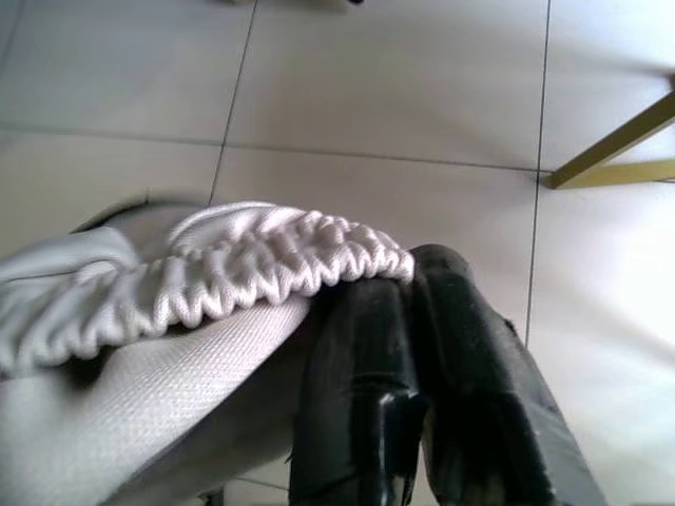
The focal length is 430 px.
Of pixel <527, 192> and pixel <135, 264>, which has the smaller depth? pixel <135, 264>
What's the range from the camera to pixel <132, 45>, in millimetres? 803
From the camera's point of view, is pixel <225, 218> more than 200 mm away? no
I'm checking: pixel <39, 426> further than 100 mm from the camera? no
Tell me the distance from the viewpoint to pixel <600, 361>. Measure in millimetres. 595
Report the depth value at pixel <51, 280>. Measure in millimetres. 91
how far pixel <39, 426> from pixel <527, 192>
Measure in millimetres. 695
